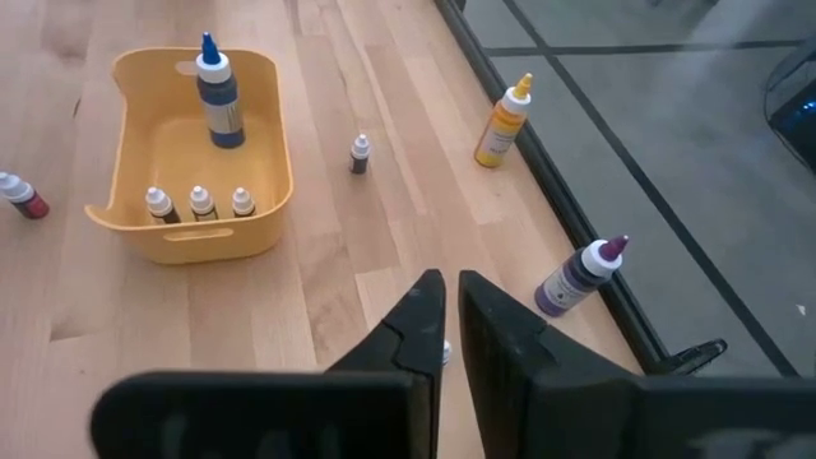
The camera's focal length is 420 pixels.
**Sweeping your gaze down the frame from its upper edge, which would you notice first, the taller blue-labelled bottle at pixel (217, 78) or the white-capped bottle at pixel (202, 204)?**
the taller blue-labelled bottle

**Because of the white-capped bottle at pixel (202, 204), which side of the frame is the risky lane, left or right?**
left

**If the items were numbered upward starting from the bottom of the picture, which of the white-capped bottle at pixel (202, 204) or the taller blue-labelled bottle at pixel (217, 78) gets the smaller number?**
the white-capped bottle

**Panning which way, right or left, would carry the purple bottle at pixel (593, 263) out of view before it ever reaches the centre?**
left

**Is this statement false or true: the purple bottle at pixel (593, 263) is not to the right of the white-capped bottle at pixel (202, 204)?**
false

